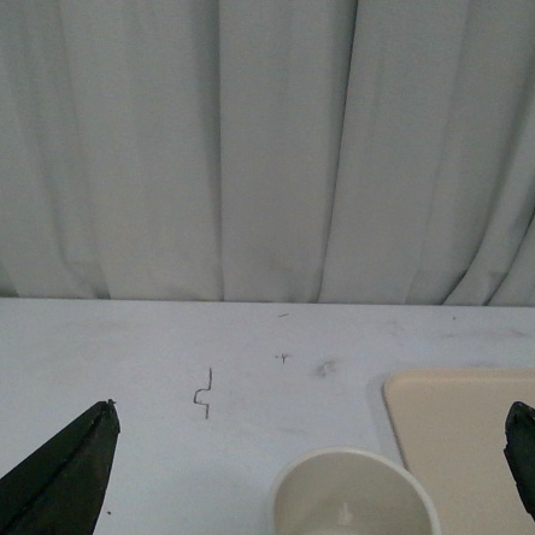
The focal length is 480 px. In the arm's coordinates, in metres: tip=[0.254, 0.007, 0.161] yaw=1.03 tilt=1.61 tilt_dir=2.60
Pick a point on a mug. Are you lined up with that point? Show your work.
Mug: at (356, 519)
Spot straight below the gripper: below the picture
Error right in the picture ≈ 0.066 m
Error up in the picture ≈ 0.144 m
Picture right, in the arm's axes = (cos(yaw), sin(yaw)) = (cos(1.03), sin(1.03)) = (0.515, 0.857)
Picture up, in the arm's axes = (-sin(yaw), cos(yaw)) = (-0.857, 0.515)
Move = error right * picture right + error up * picture up = 0.066 * (0.515, 0.857) + 0.144 * (-0.857, 0.515) = (-0.089, 0.131) m
New position = tip + move = (0.254, 0.007) + (-0.089, 0.131) = (0.165, 0.138) m
Length of the move = sqrt((-0.089)^2 + 0.131^2) = 0.158 m
Lined up (within 0.02 m)? 0.158 >= 0.02, so no
